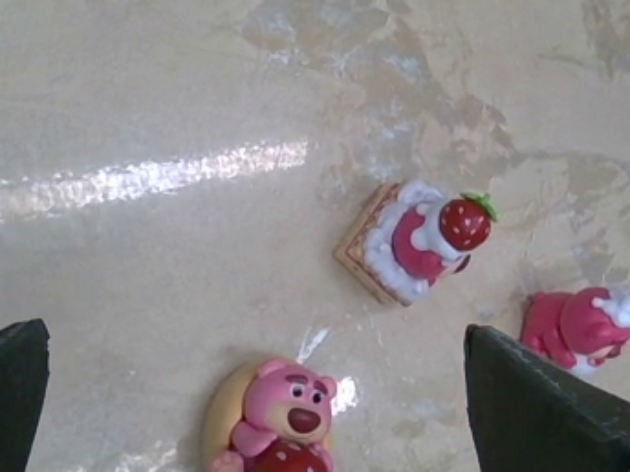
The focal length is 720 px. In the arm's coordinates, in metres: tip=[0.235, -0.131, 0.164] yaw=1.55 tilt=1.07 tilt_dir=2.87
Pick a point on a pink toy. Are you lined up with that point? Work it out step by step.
Pink toy: at (583, 328)
Spot straight below the gripper: (110, 341)
Offset right in the picture ≈ 0.215 m
Offset up in the picture ≈ 0.005 m
Picture right, in the arm's axes = (cos(yaw), sin(yaw)) = (cos(1.55), sin(1.55)) = (0.021, 1.000)
Picture up, in the arm's axes = (-sin(yaw), cos(yaw)) = (-1.000, 0.021)
Move = offset right * picture right + offset up * picture up = 0.215 * (0.021, 1.000) + 0.005 * (-1.000, 0.021) = (0.000, 0.215) m
Goal = tip + move = (0.235, -0.131) + (0.000, 0.215) = (0.235, 0.084) m
Distance to move = sqrt(0.000^2 + 0.215^2) = 0.215 m
Lined up (within 0.02 m)? 0.215 >= 0.02, so no
